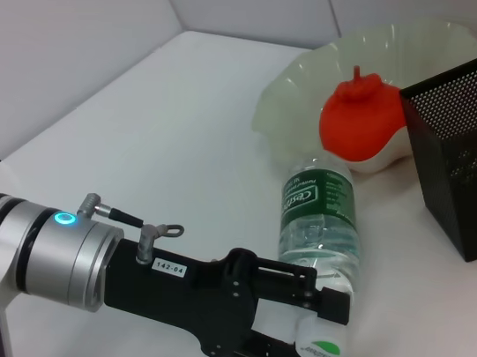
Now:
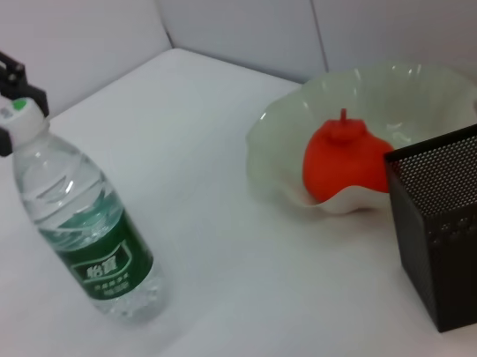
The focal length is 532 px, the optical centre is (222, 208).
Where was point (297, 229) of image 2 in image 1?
hidden
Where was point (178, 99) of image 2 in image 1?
[193, 78]
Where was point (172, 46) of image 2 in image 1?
[183, 29]
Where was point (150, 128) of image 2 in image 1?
[168, 108]
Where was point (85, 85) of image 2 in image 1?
[102, 76]
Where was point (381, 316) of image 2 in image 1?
[408, 253]
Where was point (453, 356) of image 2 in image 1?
out of view
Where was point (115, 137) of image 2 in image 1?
[136, 121]
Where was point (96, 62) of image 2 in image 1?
[111, 51]
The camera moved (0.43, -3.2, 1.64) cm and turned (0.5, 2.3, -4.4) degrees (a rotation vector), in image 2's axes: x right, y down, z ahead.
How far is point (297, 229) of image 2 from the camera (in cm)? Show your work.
In image 1: hidden, so can't triangulate
Depth ≈ 50.2 cm
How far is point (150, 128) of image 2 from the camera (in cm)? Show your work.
In image 1: (168, 108)
Lens distortion: small
Without the rotation = (168, 108) rotated by (-0.5, -2.3, 4.4) degrees = (154, 108)
Shift in y = 108 − 128 = -20 px
Pixels from centre = 108 − 208 = -100 px
Depth = (focal length × move down − pixels from centre × move ahead) ÷ shift = (532 × (-3.2) − (-100) × 1.64) ÷ (-20) = (-1702.4 − (-164)) ÷ (-20) = -1538.4 ÷ (-20) = 76.9 cm
